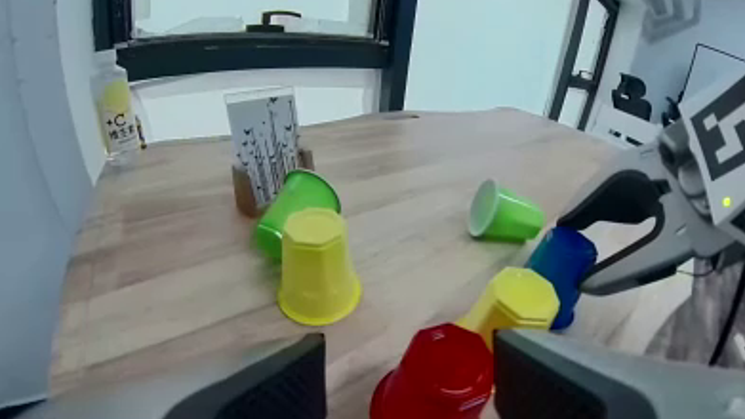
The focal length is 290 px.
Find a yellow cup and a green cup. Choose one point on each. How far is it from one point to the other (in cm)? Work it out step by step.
Yellow cup: at (321, 288), depth ≈ 20.9 cm
Green cup: at (307, 189), depth ≈ 28.3 cm
Gap in the image plane ≈ 8.2 cm
Depth gap = 28.3 − 20.9 = 7.4 cm
Total distance = √(gap in the image plane² + depth gap²) = √(8.2² + 7.4²) = 11.0 cm
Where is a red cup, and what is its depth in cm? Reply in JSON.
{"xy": [425, 406], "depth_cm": 11.7}
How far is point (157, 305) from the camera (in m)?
0.20
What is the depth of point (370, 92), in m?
1.08
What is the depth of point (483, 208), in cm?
34.1
